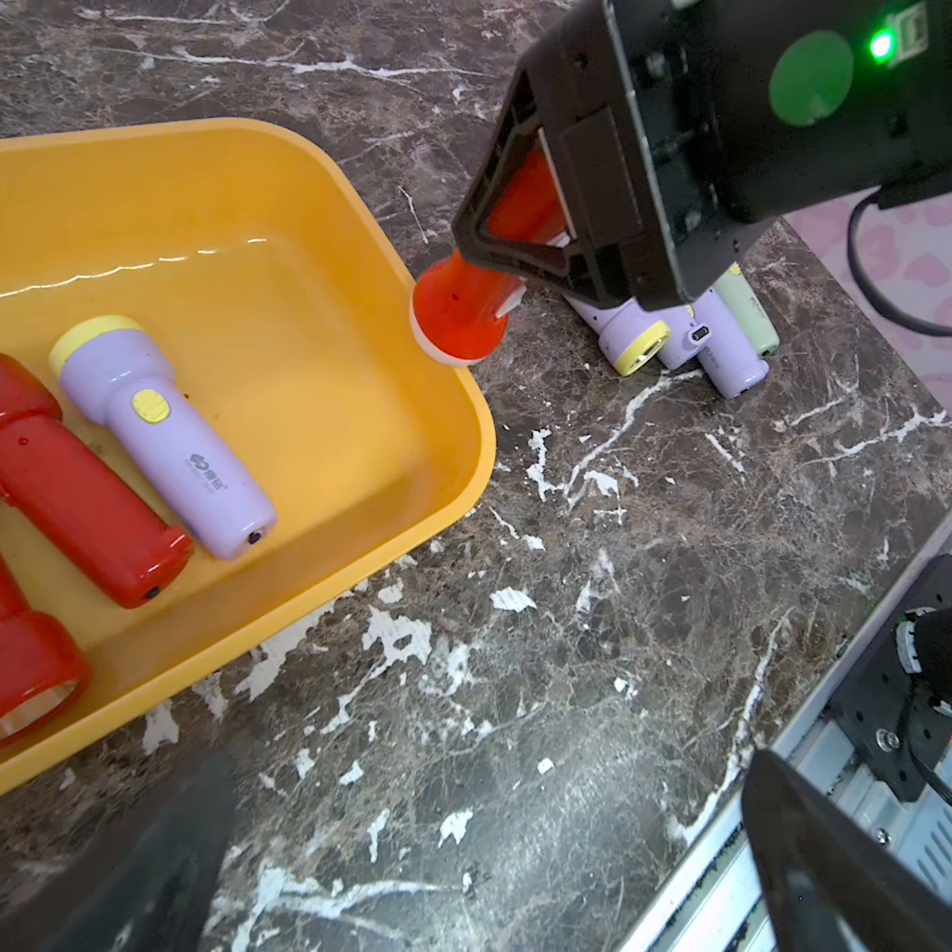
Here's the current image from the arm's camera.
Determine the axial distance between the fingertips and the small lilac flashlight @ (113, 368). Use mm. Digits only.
178

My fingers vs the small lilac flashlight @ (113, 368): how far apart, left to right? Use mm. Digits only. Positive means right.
-171

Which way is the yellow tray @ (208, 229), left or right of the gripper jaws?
left

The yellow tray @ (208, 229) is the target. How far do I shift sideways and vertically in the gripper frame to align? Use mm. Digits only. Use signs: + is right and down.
[-167, -65]

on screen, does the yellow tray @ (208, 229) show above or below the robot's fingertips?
above

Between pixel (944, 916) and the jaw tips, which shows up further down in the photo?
pixel (944, 916)

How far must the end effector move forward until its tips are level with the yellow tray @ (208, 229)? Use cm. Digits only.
28.7

